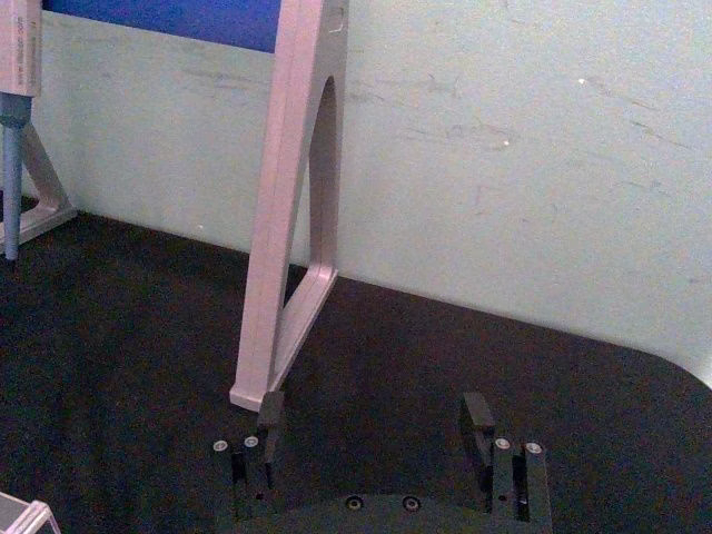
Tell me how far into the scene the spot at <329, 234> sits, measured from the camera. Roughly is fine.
36 centimetres
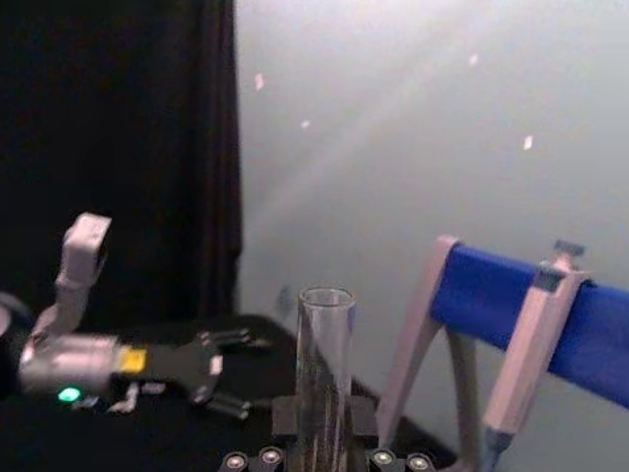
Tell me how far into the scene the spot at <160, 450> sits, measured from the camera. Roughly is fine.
57 centimetres
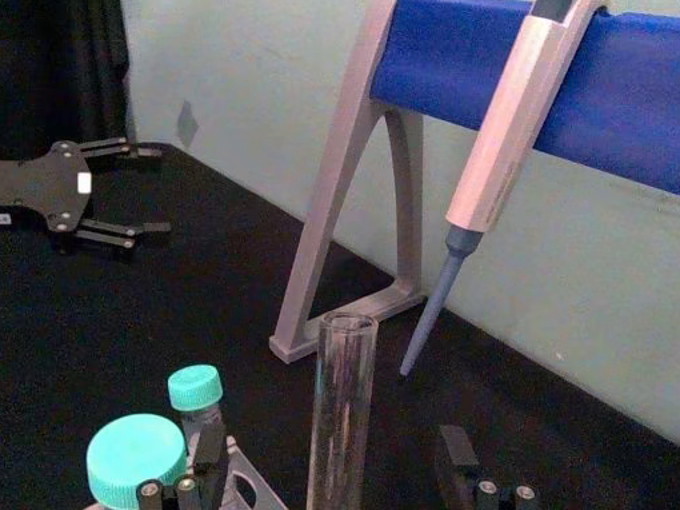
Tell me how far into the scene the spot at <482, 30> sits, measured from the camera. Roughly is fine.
30 centimetres
